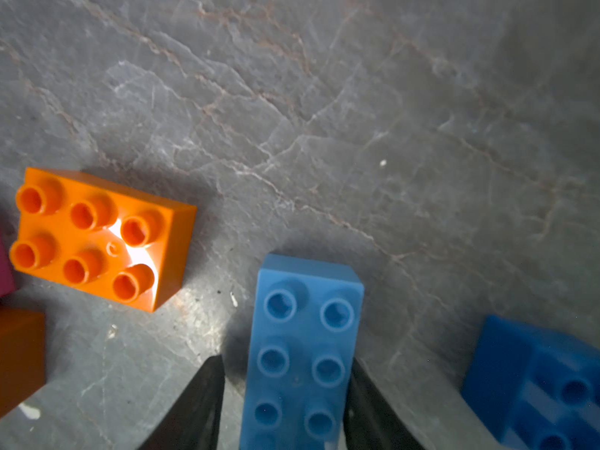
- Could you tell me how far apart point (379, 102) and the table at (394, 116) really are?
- 0.7 centimetres
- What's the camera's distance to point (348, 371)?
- 7.9 centimetres
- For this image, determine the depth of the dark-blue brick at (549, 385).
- 7.7 centimetres
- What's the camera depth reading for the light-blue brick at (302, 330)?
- 7.7 centimetres
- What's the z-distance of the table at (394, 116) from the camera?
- 8.9 centimetres
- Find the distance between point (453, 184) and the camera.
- 9.1 centimetres
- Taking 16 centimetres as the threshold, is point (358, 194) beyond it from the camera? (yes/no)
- No
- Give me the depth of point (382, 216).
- 9.2 centimetres
